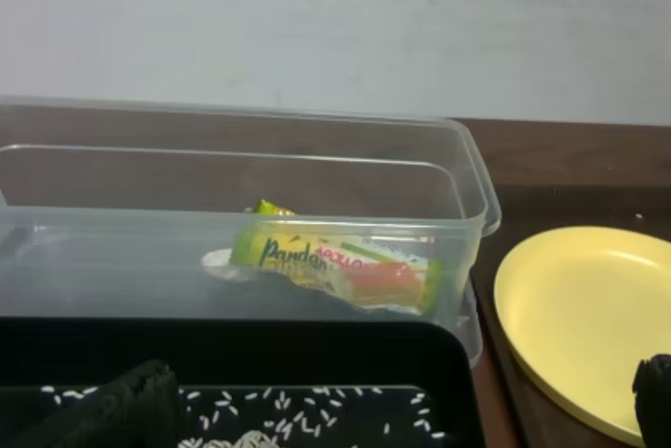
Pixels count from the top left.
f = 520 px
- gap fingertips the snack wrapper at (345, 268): 17.2 cm.
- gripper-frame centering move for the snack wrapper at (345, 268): 3.0 cm left, then 7.5 cm down.
